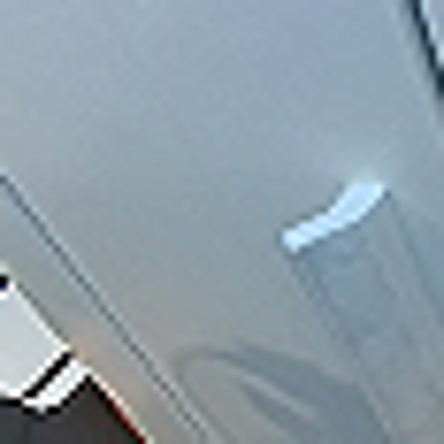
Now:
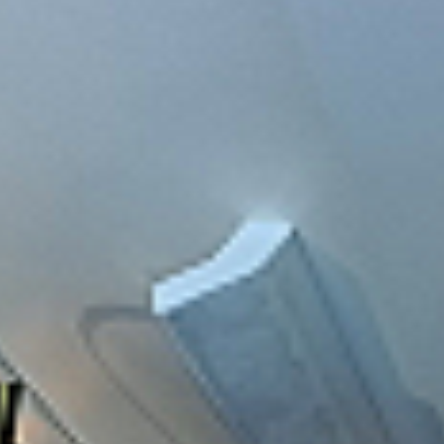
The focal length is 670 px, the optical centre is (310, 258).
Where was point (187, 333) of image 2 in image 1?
[313, 266]
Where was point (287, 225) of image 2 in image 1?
[380, 186]
